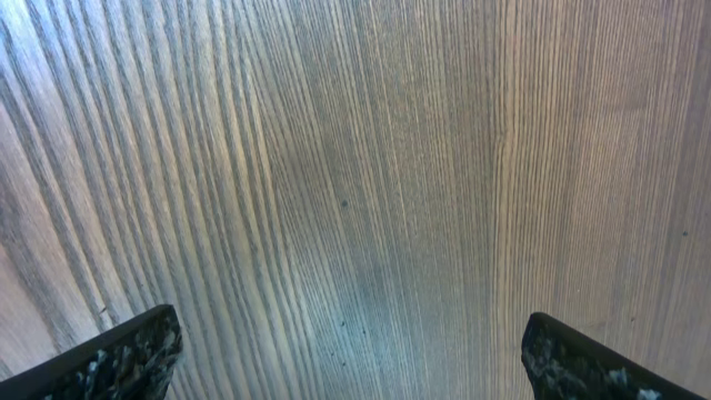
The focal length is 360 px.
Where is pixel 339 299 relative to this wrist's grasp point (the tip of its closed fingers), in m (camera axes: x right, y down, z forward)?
(-0.009, 0.024, 0.117)

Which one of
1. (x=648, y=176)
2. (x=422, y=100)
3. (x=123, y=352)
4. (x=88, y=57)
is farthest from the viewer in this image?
(x=648, y=176)

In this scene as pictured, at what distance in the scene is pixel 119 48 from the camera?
144 millimetres

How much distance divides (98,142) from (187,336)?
110 millimetres

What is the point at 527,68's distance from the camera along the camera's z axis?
0.619 ft

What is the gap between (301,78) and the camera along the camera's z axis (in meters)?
0.165

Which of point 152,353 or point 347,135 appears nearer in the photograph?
point 152,353

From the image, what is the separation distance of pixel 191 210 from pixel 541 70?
19.4 centimetres

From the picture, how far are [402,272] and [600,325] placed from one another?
0.597 ft

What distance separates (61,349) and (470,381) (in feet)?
0.840

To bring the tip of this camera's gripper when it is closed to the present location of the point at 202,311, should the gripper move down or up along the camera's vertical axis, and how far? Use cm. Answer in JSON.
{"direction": "down", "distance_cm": 2.6}

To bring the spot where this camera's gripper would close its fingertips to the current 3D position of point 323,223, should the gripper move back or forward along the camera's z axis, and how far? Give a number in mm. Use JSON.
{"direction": "forward", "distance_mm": 97}

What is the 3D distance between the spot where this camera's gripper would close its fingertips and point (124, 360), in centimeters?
5.2

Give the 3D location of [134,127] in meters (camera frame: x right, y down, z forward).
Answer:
(-0.096, -0.032, 0.156)

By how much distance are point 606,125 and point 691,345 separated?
250 mm

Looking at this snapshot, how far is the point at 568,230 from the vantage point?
235mm

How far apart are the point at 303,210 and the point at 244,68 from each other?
73 millimetres

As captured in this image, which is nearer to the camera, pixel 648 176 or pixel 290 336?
pixel 290 336

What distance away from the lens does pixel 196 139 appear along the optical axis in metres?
0.163

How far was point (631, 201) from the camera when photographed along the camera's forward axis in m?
0.240

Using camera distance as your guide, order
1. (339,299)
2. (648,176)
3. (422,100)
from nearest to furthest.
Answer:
(422,100), (339,299), (648,176)

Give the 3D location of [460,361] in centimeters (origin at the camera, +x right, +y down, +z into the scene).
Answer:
(7.4, 11.4, 25.4)

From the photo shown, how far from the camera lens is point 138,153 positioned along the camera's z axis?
0.160 m

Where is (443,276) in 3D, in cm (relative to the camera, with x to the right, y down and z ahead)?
(5.4, 4.7, 22.4)

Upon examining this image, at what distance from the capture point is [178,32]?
14.7cm

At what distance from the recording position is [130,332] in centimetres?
7.6

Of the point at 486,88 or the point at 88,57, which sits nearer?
the point at 88,57
